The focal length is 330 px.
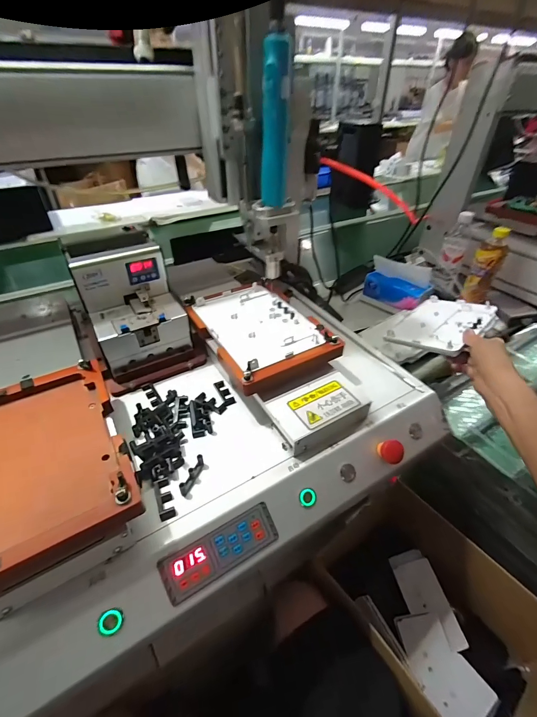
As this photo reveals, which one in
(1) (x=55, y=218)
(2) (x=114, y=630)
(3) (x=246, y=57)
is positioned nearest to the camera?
(2) (x=114, y=630)

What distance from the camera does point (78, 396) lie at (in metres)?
0.393

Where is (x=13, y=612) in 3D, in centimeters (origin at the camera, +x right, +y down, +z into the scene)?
(-20.9, 20.8, 27.1)

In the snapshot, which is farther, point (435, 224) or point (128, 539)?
point (435, 224)

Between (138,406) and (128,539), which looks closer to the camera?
(128,539)

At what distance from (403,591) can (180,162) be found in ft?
2.824

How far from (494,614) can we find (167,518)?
0.584m

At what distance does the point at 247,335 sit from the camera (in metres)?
0.467

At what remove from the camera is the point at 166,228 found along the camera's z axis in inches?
58.40

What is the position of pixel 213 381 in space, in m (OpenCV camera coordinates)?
(-0.081, 0.034, 0.489)

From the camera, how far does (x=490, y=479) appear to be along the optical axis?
509 mm

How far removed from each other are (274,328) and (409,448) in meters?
0.248

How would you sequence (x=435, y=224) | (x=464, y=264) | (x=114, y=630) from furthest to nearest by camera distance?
(x=435, y=224) > (x=464, y=264) > (x=114, y=630)

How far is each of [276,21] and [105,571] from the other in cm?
56.5

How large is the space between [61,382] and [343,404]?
0.352 m

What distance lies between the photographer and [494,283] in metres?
0.925

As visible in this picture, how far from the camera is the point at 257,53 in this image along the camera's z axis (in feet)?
1.194

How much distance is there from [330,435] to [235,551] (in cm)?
16.5

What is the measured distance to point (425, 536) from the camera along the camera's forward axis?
0.623 metres

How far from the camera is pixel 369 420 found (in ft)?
1.428

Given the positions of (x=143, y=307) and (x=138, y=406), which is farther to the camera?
(x=143, y=307)

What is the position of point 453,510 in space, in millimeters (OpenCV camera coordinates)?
(328, 270, 586)

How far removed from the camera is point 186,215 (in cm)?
142.9
